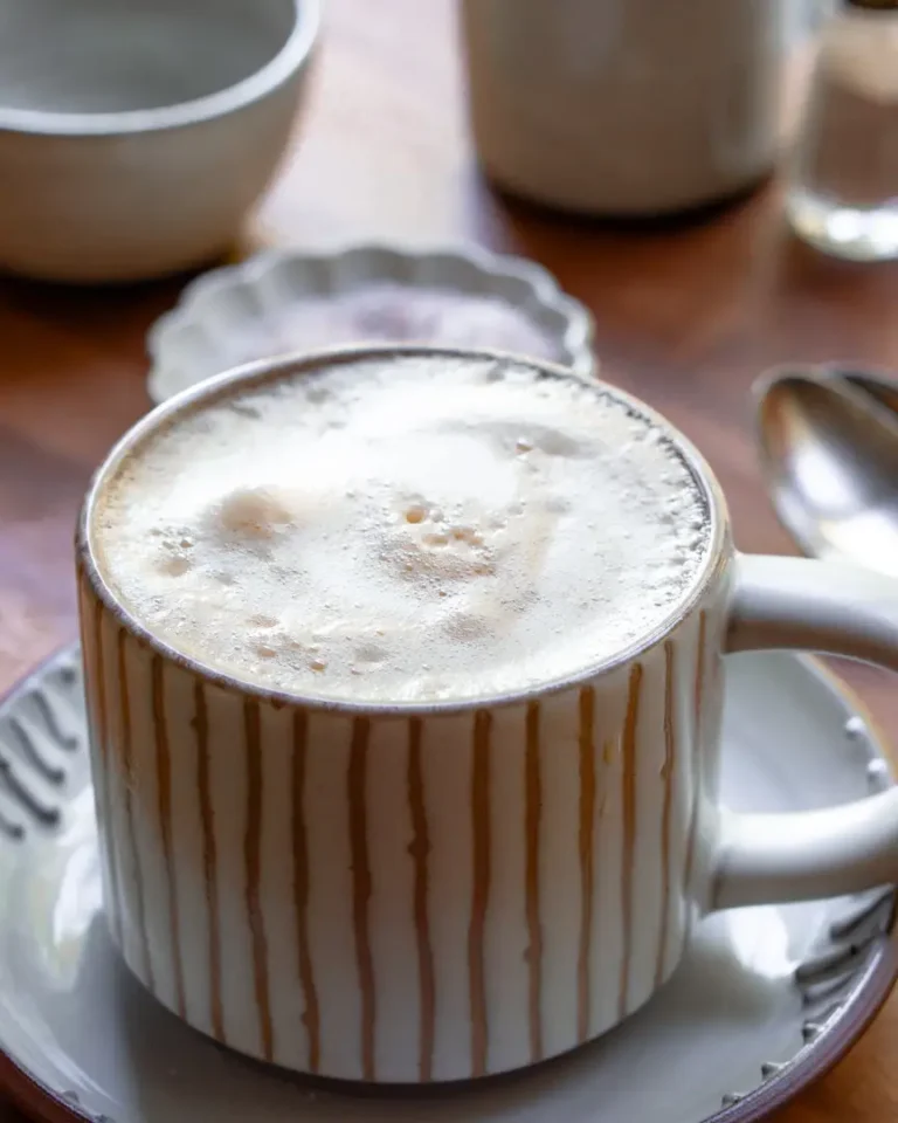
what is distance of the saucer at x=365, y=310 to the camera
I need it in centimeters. Approx. 51.9 centimeters
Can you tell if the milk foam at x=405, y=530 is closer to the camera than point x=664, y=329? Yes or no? Yes
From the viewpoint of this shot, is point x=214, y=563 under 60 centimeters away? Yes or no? Yes
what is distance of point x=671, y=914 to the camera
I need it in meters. Approx. 0.338 meters
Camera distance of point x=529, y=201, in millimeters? Approx. 582 millimeters
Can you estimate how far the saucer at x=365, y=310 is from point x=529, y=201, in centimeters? Approx. 8.0 centimeters
